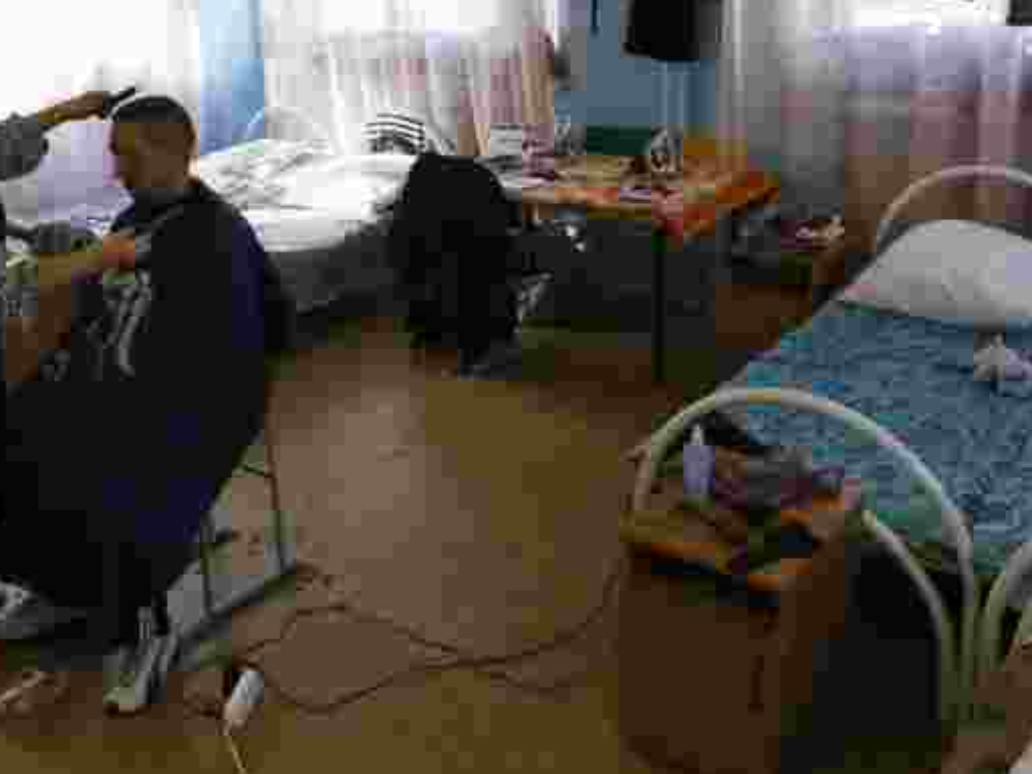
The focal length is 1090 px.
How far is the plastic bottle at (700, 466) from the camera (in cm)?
218.8
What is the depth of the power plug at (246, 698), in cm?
241.4
